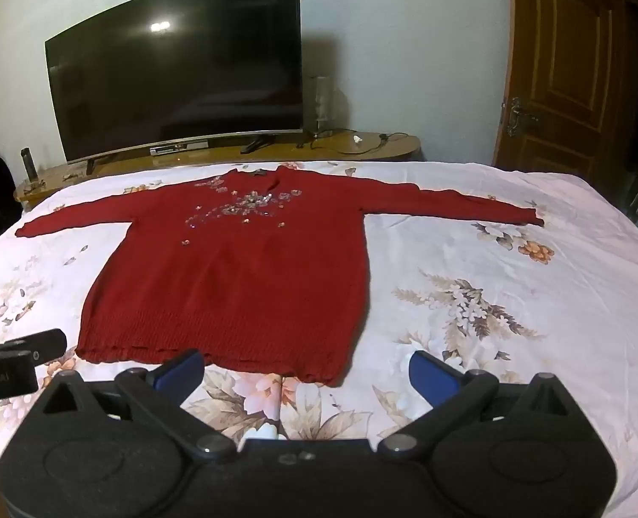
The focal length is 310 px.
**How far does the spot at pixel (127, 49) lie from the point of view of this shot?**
I'd say 891 mm.

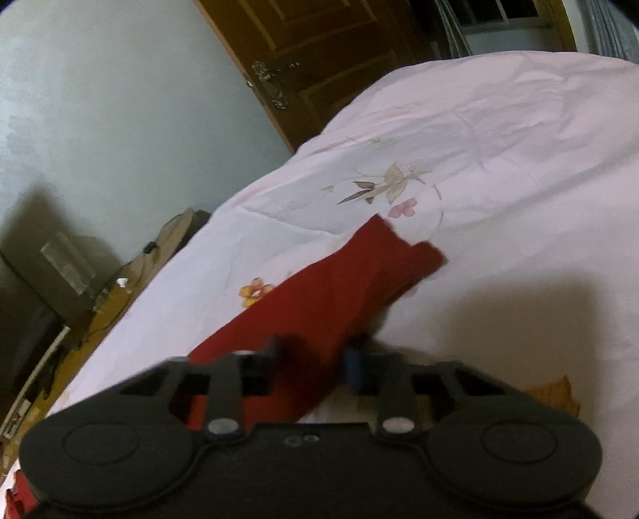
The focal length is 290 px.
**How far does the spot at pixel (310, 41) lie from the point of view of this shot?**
I'd say 902 mm.

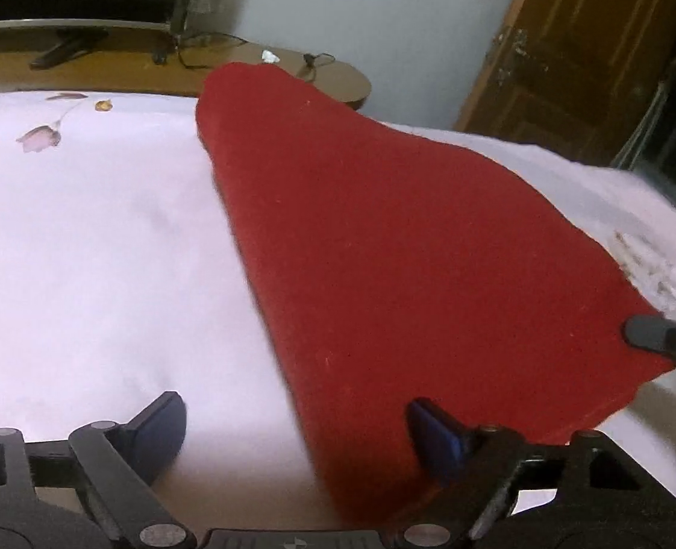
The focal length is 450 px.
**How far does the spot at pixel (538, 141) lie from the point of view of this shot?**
I'd say 1491 mm.

